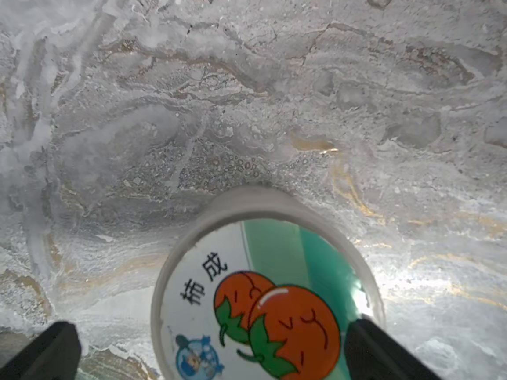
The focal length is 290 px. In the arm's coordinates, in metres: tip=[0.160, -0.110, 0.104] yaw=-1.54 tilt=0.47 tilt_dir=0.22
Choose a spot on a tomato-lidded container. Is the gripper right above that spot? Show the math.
Tomato-lidded container: pixel (266, 284)
Where the gripper would land: (215, 321)
Gap right in the picture ~ 0.017 m
Gap up in the picture ~ 0.014 m
Picture right, in the arm's axes = (cos(yaw), sin(yaw)) = (cos(-1.54), sin(-1.54)) = (0.031, -1.000)
Picture up, in the arm's axes = (-sin(yaw), cos(yaw)) = (1.000, 0.031)
Move = gap right * picture right + gap up * picture up = 0.017 * (0.031, -1.000) + 0.014 * (1.000, 0.031) = (0.015, -0.017) m
Goal = tip + move = (0.160, -0.110) + (0.015, -0.017) = (0.175, -0.127) m
Distance to move = sqrt(0.015**2 + (-0.017)**2) = 0.023 m
Lined up (within 0.02 m)? 0.023 >= 0.02, so no
